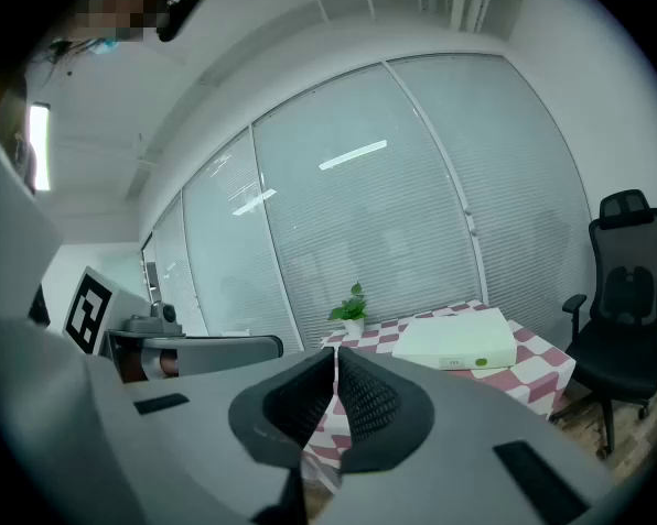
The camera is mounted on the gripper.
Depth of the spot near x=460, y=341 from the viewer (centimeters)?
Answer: 35.2
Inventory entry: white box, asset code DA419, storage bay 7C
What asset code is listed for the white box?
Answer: DA419
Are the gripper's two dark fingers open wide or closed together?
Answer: Closed, or nearly so
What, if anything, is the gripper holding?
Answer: Nothing
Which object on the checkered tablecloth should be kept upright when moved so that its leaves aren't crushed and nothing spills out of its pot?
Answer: Plant
